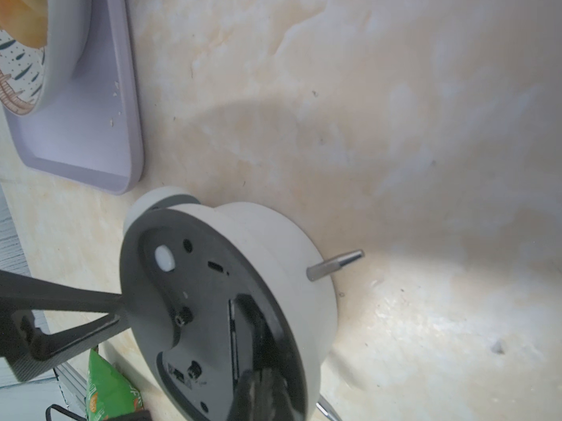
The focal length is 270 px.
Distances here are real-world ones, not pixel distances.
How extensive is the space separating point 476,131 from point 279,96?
7.7cm

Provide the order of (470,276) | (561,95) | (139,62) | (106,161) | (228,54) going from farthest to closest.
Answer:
(106,161)
(139,62)
(228,54)
(470,276)
(561,95)

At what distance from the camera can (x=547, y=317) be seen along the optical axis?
0.310ft

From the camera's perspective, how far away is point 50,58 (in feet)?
0.485

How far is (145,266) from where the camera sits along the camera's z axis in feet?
0.386

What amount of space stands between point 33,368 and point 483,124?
233mm

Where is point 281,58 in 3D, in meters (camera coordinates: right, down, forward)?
(0.000, -0.063, 0.122)

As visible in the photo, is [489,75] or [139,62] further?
[139,62]

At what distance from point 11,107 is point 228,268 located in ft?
0.820

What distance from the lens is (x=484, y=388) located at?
10.9 cm

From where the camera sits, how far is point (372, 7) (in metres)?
0.100

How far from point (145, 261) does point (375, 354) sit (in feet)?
0.385

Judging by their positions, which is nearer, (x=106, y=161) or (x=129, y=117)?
(x=129, y=117)

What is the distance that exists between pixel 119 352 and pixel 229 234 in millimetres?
327

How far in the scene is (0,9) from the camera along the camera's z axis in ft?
0.552

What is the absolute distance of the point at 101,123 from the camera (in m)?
0.210

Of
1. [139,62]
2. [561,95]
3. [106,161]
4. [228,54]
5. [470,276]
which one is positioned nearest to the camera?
[561,95]

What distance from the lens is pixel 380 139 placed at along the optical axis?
109mm

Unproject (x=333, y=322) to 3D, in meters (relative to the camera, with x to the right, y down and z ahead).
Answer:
(0.025, 0.051, 0.131)

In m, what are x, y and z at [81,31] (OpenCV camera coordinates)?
(-0.129, -0.108, 0.167)

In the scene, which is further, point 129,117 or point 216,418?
point 129,117

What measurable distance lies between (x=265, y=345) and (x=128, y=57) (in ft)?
0.584

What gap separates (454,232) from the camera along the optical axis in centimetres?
10.3
